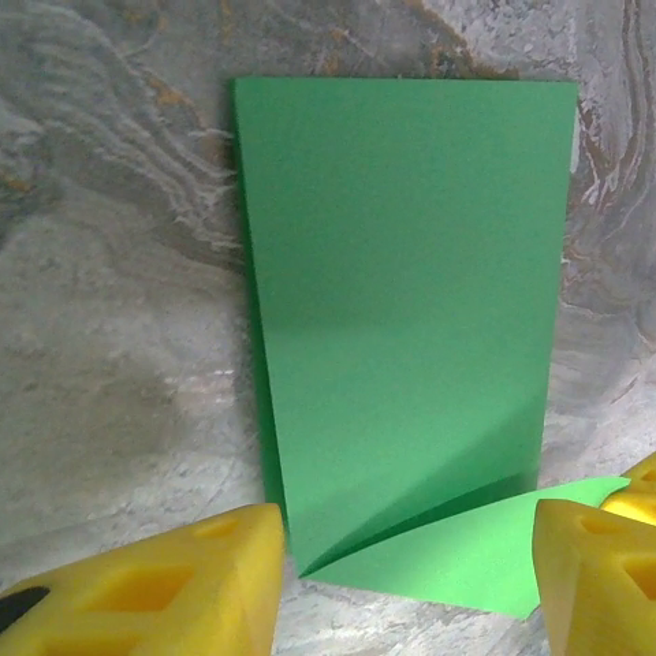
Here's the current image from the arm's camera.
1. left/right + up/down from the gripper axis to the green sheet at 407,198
0.0 cm right and 4.8 cm up
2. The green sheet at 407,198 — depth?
roughly 11.2 cm
